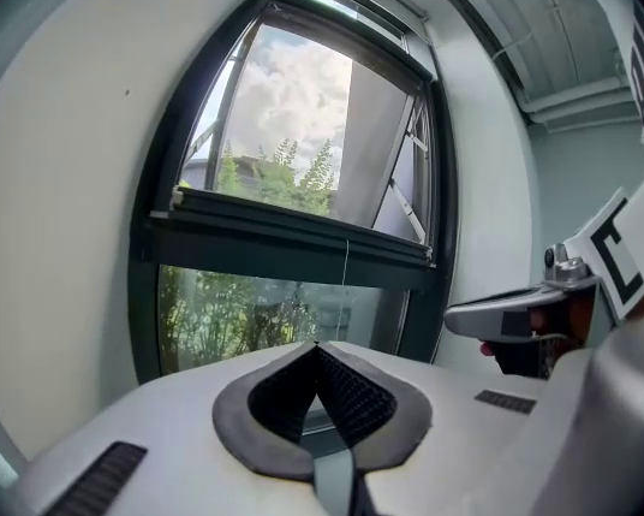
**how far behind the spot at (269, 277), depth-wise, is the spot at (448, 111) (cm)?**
Approx. 17.0cm

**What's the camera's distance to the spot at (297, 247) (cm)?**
Approx. 33.8cm

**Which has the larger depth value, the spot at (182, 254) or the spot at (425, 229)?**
The spot at (425, 229)

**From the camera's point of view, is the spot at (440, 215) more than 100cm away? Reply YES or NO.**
NO

